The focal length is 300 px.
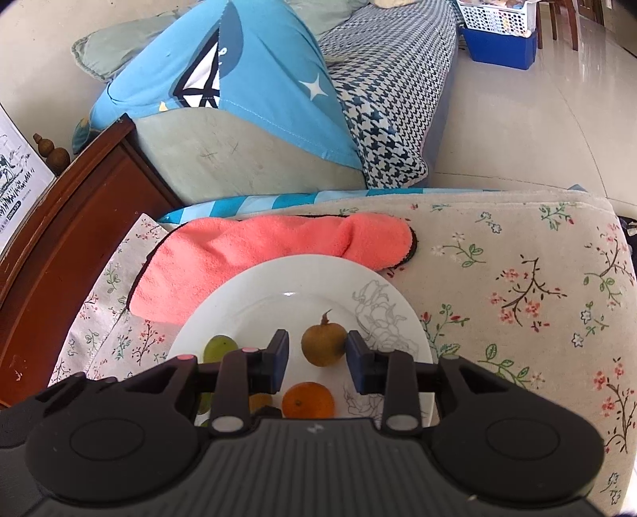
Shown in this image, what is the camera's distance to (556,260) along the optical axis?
15.8 cm

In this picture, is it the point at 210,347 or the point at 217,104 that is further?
the point at 217,104

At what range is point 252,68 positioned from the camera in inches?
8.38

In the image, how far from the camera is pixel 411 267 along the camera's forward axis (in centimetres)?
20.7

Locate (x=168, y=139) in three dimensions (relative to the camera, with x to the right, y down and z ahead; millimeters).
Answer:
(-195, -173, 337)

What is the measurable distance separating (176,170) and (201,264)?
0.218m

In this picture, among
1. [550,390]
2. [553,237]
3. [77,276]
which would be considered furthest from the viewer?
[77,276]

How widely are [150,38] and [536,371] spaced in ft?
2.922

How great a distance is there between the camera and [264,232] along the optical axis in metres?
0.257

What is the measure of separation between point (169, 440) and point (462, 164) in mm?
861

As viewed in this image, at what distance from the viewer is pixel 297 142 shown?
0.267m

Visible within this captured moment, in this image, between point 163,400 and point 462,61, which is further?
point 462,61

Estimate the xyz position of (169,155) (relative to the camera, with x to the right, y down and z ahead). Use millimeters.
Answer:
(-206, -161, 366)

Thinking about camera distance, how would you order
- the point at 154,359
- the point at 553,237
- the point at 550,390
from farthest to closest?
the point at 154,359
the point at 553,237
the point at 550,390

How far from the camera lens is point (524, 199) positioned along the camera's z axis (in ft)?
0.645

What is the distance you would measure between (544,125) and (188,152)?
1.036 meters

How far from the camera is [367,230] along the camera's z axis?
21.3cm

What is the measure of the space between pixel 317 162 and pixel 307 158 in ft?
0.036

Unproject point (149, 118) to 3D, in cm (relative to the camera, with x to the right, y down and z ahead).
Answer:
(-21.9, -19.9, 31.3)

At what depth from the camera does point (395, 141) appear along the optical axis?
0.345 meters

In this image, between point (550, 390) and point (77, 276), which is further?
point (77, 276)

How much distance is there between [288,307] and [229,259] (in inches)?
3.24

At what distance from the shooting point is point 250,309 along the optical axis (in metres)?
0.228
